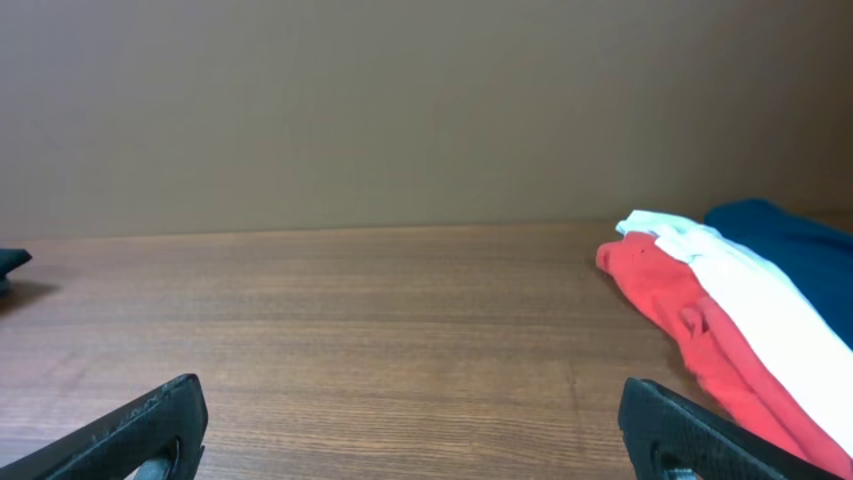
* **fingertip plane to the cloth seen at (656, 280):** 0.291 metres
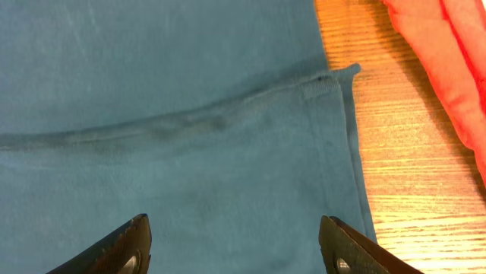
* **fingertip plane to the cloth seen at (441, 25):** 0.104 metres
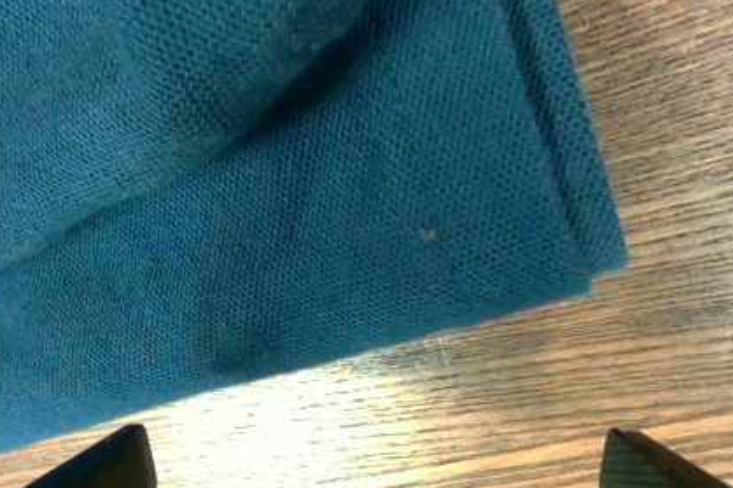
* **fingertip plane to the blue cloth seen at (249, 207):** 0.021 metres
